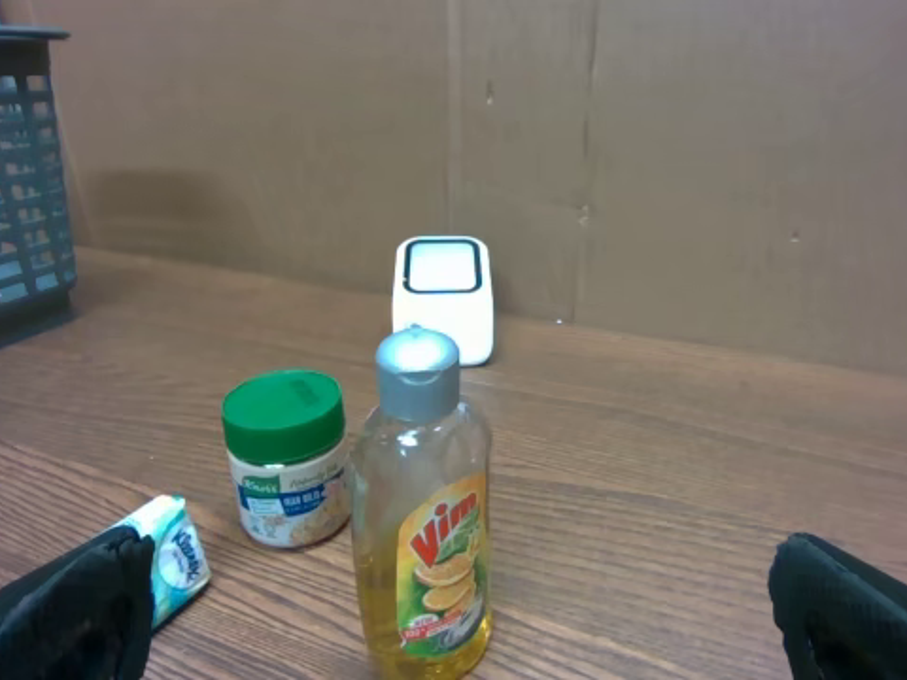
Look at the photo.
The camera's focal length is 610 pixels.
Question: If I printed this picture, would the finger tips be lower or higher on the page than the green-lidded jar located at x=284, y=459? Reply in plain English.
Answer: The finger tips are lower in the picture.

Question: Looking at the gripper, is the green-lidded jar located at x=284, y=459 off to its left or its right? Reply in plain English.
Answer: To center on the green-lidded jar located at x=284, y=459, the arm must translate left.

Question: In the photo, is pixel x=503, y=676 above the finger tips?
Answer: No.

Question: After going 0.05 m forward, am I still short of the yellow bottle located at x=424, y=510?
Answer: Yes

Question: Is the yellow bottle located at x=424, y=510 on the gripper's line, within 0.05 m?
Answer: No

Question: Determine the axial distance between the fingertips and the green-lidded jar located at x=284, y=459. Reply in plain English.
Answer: In the pointing direction, the distance still to close between the jaws and the green-lidded jar located at x=284, y=459 is 0.195 m.

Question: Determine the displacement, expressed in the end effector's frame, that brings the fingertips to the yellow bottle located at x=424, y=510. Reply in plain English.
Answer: The TCP reaches the yellow bottle located at x=424, y=510 after a tool-frame translation of 0.022 m to the left, 0.085 m down and 0.111 m forward.

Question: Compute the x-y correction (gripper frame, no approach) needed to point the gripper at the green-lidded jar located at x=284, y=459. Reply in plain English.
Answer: Aligning the claw with the green-lidded jar located at x=284, y=459 in the gripper's own frame takes 0.105 m to the left and 0.122 m down.

